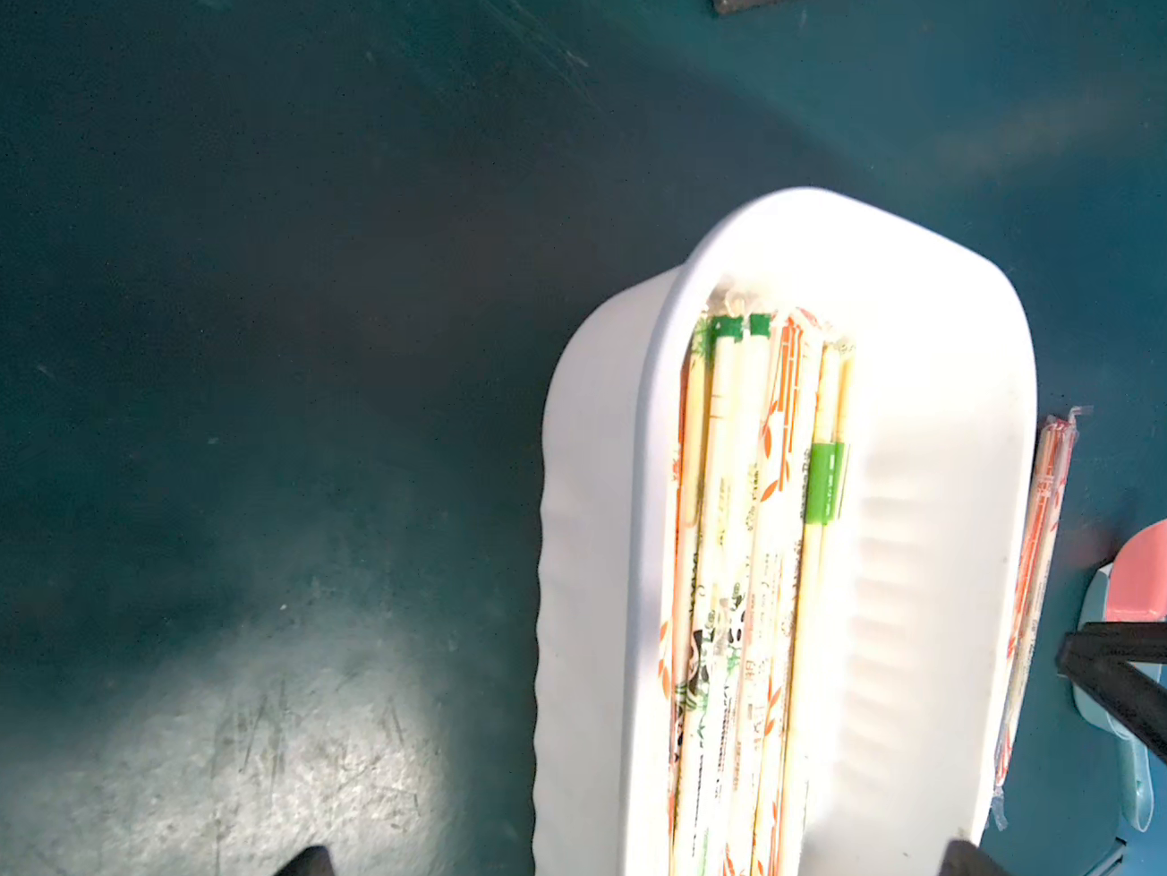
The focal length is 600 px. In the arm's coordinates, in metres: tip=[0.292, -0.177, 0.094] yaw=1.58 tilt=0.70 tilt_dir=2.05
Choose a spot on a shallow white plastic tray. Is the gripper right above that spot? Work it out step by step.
Shallow white plastic tray: pixel (926, 306)
Where the gripper would land: (460, 654)
Gap right in the picture ≈ 0.123 m
Gap up in the picture ≈ 0.085 m
Picture right, in the arm's axes = (cos(yaw), sin(yaw)) = (cos(1.58), sin(1.58)) = (-0.009, 1.000)
Picture up, in the arm's axes = (-sin(yaw), cos(yaw)) = (-1.000, -0.009)
Move = gap right × picture right + gap up × picture up = 0.123 × (-0.009, 1.000) + 0.085 × (-1.000, -0.009) = (-0.086, 0.122) m
New position = tip + move = (0.292, -0.177) + (-0.086, 0.122) = (0.206, -0.055) m
Distance to move = √((-0.086)² + 0.122²) = 0.149 m
Lined up (within 0.02 m)? 0.149 ≥ 0.02, so no
